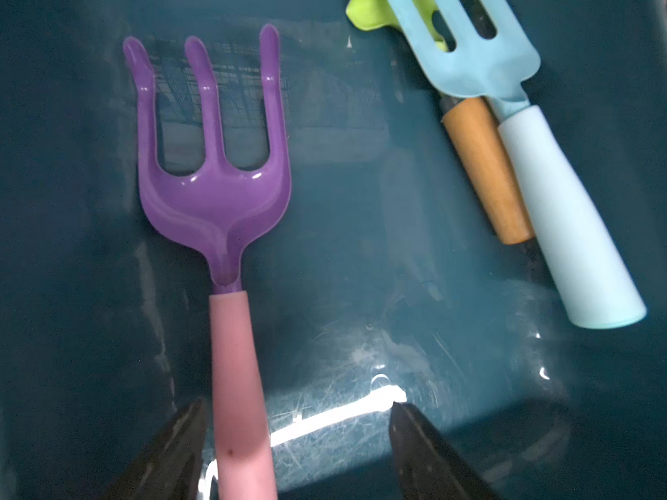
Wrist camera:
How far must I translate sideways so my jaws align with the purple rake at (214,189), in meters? 0.039 m to the left
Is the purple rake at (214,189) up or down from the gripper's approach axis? up
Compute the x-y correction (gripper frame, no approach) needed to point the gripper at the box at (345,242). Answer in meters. 0.027 m to the right / 0.025 m up
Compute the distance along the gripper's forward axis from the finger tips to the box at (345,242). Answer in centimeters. 7.6 cm
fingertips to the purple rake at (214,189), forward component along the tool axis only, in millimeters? 70 mm
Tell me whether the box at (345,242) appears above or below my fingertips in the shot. above
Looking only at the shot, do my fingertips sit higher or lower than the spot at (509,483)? higher
